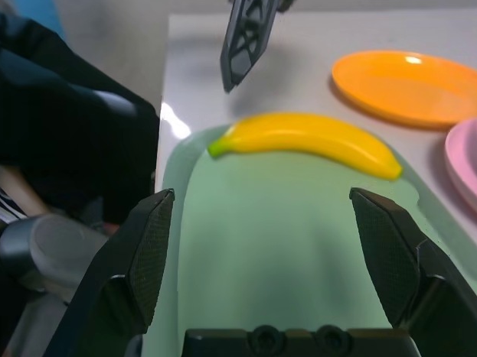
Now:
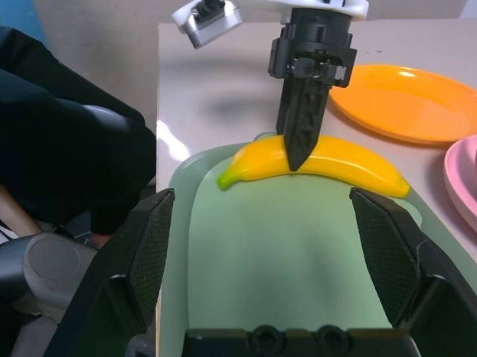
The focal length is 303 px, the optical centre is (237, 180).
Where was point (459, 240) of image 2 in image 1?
[457, 219]
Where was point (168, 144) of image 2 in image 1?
[170, 123]
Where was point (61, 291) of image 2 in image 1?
[66, 270]
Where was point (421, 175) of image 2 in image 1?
[423, 157]
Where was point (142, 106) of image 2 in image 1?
[153, 99]
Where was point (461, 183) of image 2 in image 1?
[463, 164]
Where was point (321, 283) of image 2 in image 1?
[312, 256]
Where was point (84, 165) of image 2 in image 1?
[92, 151]
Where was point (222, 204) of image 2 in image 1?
[218, 180]
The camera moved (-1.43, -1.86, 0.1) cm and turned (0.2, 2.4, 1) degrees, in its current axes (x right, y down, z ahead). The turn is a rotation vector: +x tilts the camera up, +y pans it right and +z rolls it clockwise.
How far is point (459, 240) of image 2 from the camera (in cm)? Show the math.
Match in image 1: (457, 219)
Lens distortion: small
Without the rotation = (457, 219) rotated by (-0.2, -2.4, -1) degrees = (439, 215)
Disparity in y = 215 - 240 = -25 px
Pixels from centre = 215 - 180 = 35 px
Depth = (focal length * move down - pixels from centre * move ahead) / disparity = (303 * (-1.86) - 35 * 0.1) / (-25) = (-563.58 - 3.5) / (-25) = -567.08 / (-25) = 22.7 cm
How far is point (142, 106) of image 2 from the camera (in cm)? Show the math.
Match in image 1: (153, 99)
Lens distortion: small
Without the rotation = (153, 99) rotated by (-0.2, -2.4, -1) degrees = (138, 101)
Disparity in y = 101 - 106 = -5 px, too small to triangulate
Depth ≈ 106.4 cm
